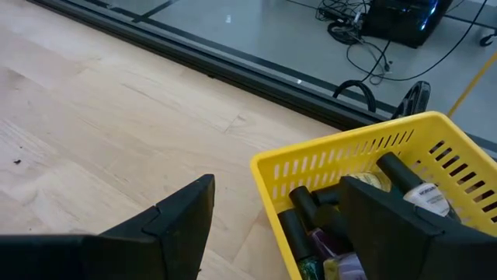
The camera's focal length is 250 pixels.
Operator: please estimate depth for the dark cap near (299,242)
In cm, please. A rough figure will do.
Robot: That's 16 centimeters.
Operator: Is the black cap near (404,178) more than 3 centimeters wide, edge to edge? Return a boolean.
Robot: False
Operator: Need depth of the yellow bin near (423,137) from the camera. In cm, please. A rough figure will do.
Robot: About 19 centimeters from the camera.
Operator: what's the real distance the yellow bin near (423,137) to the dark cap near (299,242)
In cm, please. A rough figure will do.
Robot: That's roughly 13 centimeters.
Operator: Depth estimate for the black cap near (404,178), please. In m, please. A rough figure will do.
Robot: Somewhere near 0.18 meters.
